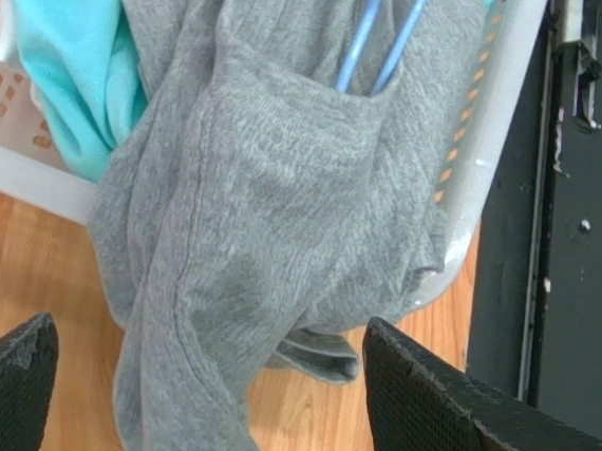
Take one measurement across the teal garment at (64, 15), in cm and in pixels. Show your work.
Actual size ≈ 4.6 cm
Opposite edges: (17, 29), (121, 0)
Apparent size = √((121 − 17)² + (29 − 0)²) = 108 px
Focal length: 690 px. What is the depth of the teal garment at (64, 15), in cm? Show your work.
Depth = focal length × actual size ÷ apparent size = 690 × 4.6 ÷ 108 = 29.4 cm
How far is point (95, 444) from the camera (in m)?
0.351
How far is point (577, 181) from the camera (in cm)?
39.5
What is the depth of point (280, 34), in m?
0.238
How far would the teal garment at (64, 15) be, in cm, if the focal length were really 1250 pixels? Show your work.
Depth = focal length × actual size ÷ apparent size = 1250 × 4.6 ÷ 108 = 53.2 cm
